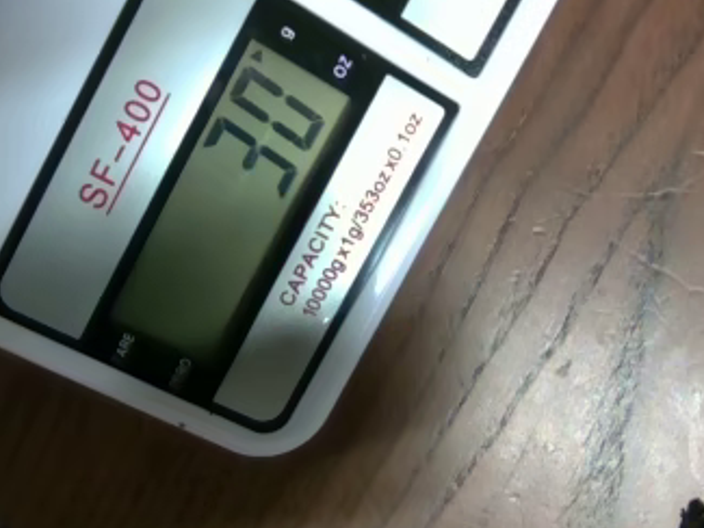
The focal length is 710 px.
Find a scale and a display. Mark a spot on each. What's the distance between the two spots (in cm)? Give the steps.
Scale: at (133, 167), depth ≈ 11.6 cm
Display: at (248, 172), depth ≈ 12.0 cm
Offset across the image ≈ 1.8 cm
Depth offset = 12.0 - 11.6 = 0.4 cm
Total distance = sqrt(offset across the image^2 + depth offset^2) = sqrt(1.8^2 + 0.4^2) = 1.8 cm
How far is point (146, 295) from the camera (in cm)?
12.0
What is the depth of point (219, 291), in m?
0.122
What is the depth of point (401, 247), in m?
0.127
